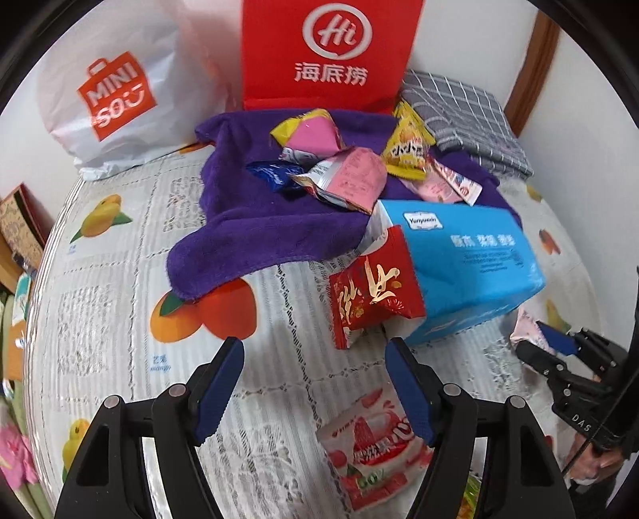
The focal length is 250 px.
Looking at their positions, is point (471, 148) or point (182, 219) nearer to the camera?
point (182, 219)

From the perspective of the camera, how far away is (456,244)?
0.14m

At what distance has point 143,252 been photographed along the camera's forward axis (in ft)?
0.58

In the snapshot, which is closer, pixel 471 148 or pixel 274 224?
pixel 274 224

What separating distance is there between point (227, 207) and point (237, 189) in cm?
3.5

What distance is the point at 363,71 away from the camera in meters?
0.23

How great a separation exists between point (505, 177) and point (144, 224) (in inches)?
22.46

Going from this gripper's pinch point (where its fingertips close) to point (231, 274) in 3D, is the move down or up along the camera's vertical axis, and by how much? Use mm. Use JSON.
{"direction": "up", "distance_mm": 37}

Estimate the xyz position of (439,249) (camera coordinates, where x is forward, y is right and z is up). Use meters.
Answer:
(0.135, 0.076, 0.017)

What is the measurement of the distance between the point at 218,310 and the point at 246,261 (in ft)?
0.13

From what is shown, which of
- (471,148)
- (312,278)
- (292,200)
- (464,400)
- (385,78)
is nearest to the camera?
(464,400)

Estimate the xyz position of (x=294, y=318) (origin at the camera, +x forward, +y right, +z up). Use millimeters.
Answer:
(167, -14, -28)

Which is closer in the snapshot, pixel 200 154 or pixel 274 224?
pixel 274 224

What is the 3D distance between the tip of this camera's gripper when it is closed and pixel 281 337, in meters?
0.04

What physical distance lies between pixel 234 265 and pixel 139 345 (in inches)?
3.70

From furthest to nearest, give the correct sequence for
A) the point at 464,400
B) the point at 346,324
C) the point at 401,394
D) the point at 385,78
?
the point at 385,78 → the point at 346,324 → the point at 401,394 → the point at 464,400

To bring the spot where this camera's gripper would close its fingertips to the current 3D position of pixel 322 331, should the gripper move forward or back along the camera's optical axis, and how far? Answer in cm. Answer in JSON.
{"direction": "forward", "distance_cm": 3.5}

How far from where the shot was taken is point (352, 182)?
0.18 m

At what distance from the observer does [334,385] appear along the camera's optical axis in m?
0.15

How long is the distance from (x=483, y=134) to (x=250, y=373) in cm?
49.6

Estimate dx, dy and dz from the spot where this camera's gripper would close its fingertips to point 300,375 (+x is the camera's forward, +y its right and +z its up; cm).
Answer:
(1.7, -0.9, -2.8)

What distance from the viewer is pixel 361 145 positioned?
286 millimetres

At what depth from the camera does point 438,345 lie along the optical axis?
16.7cm

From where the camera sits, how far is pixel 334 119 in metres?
0.28

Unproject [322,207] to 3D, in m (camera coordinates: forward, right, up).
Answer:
(0.216, 0.006, 0.063)

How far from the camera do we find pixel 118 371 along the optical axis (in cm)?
12.5

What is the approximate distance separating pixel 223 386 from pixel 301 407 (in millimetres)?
69
